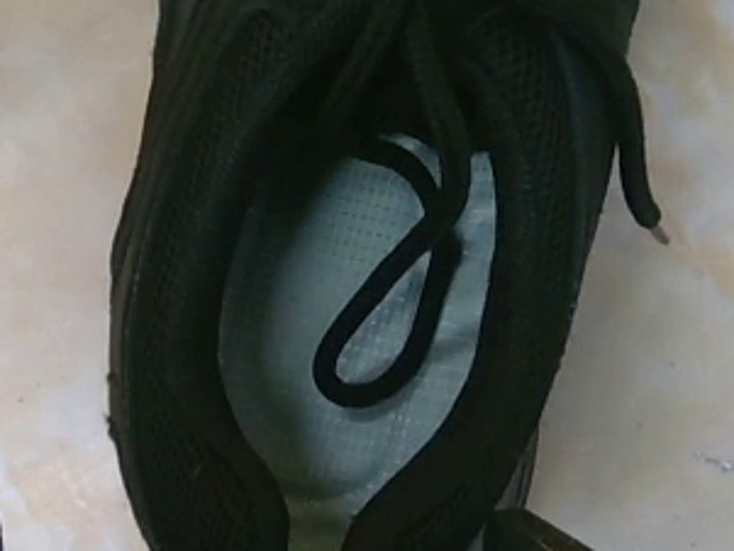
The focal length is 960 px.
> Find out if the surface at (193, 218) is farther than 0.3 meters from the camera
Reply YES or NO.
NO
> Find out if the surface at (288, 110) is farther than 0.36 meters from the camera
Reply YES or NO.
NO
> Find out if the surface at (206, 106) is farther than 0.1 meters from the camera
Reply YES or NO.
YES
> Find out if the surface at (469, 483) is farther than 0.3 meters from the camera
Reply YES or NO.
NO
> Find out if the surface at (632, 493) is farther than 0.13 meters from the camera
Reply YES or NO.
YES
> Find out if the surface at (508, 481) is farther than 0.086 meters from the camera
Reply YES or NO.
YES
